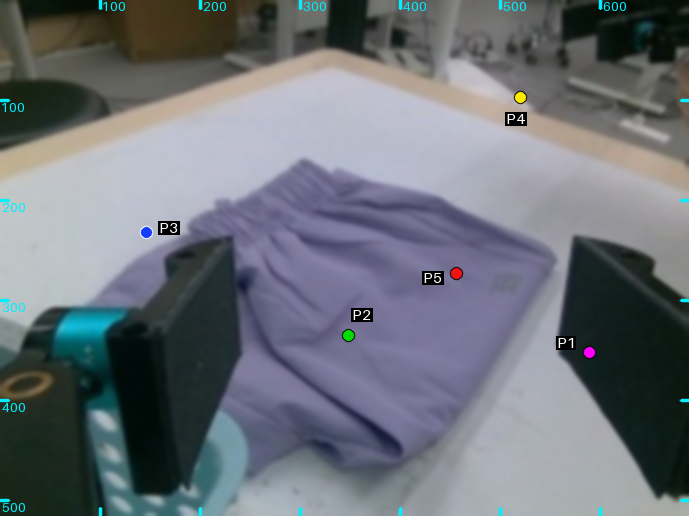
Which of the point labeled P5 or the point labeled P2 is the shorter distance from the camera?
the point labeled P2
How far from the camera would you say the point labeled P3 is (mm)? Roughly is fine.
around 363 mm
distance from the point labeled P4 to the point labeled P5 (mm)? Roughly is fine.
around 2633 mm
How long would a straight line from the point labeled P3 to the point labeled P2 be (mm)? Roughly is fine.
around 169 mm
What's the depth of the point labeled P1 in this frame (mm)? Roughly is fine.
around 97 mm
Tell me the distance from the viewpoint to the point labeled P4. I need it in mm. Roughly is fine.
around 2701 mm
